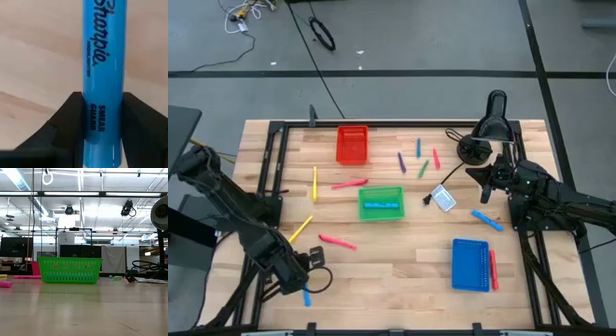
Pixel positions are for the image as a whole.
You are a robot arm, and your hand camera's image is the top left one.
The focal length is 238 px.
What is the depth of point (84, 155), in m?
0.102
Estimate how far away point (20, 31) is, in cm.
20.0
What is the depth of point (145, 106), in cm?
8.8
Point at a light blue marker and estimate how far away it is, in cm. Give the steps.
Pixel: (102, 39)
Edge pixels: (83, 50), (125, 50)
Size in the image = 125 - 83 = 42 px
True size ≈ 1.6 cm
Distance from the camera = focal length × true size / size in the image = 238 × 1.6 / 42 = 9.1 cm
